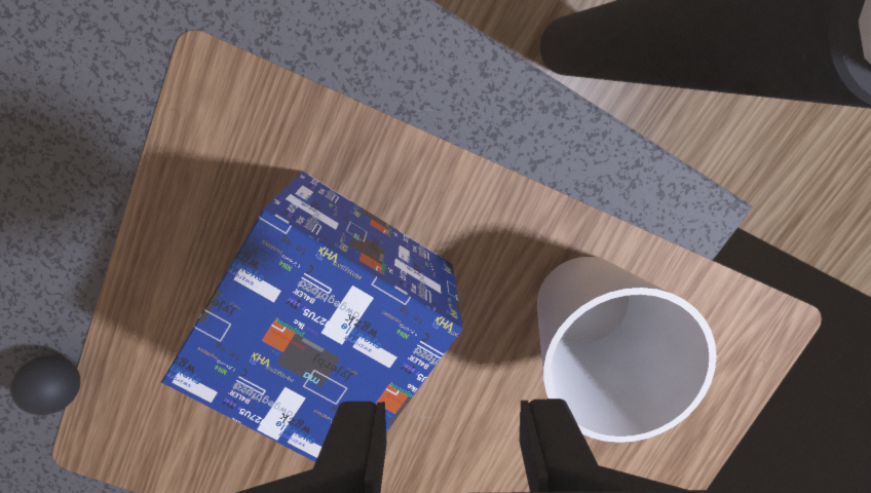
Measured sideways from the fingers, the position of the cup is 9.6 centimeters right.
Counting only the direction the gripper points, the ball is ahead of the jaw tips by 14.6 centimeters.
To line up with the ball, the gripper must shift left.
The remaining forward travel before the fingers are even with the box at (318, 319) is 9.6 centimeters.
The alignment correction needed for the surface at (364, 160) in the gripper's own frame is 4.1 centimeters left and 3.0 centimeters up.
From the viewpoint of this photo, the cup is 31.8 centimeters away.
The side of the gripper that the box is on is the left.
